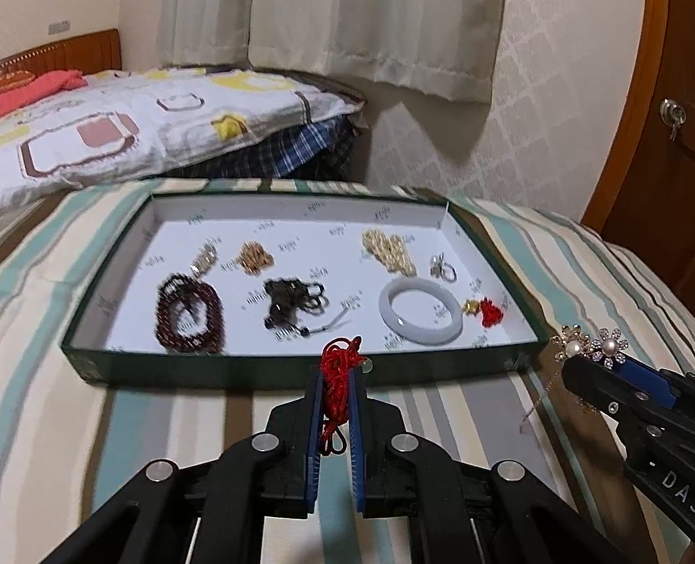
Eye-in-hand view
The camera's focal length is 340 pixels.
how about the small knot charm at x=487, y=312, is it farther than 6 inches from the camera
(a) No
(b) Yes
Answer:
(b)
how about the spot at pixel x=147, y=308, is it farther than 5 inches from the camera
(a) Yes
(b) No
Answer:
(a)
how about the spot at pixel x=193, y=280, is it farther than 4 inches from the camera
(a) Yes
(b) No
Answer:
(a)
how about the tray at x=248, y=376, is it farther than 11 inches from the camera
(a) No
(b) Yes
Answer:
(a)
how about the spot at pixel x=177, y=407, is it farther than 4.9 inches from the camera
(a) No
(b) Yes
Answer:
(b)
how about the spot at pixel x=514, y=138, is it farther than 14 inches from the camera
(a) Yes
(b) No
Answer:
(a)
